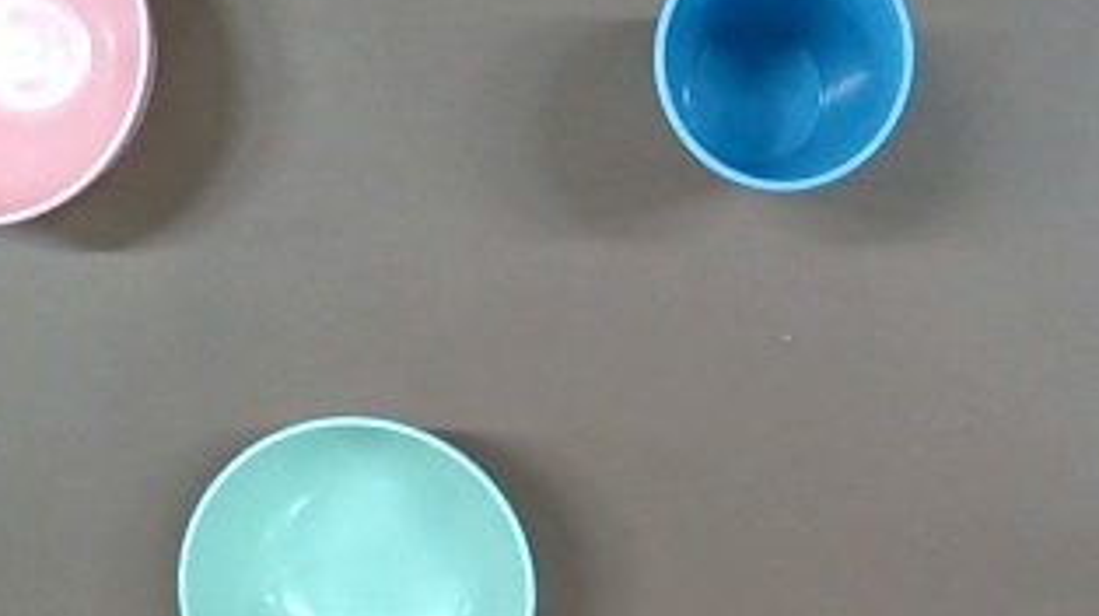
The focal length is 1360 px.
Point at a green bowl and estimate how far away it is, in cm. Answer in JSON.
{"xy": [351, 572], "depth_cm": 56.4}
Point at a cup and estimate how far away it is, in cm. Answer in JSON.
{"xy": [785, 40], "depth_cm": 52.0}
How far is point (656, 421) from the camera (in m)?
0.557
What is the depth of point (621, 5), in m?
0.526
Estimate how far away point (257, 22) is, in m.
0.524
